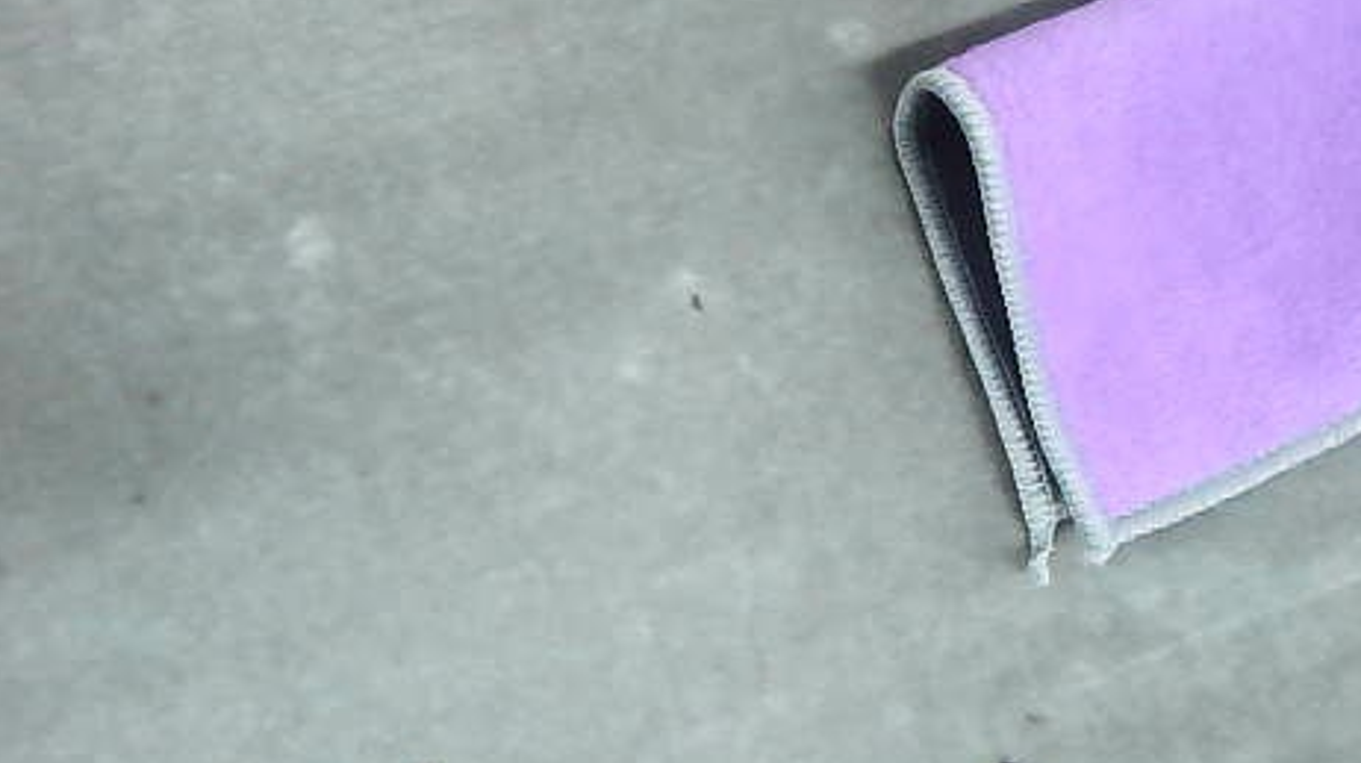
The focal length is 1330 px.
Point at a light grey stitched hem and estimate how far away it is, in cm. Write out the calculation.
Position in the image: (1053, 493)
Endpoints: (924, 71), (1066, 515)
Size in the image = √((1066 − 924)² + (515 − 71)²) = 466 px
True size ≈ 10.3 cm
Distance = focal length × true size / size in the image = 1330 × 10.3 / 466 = 29.4 cm
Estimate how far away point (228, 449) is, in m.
0.269
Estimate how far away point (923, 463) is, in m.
0.304
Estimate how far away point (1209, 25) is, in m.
0.297
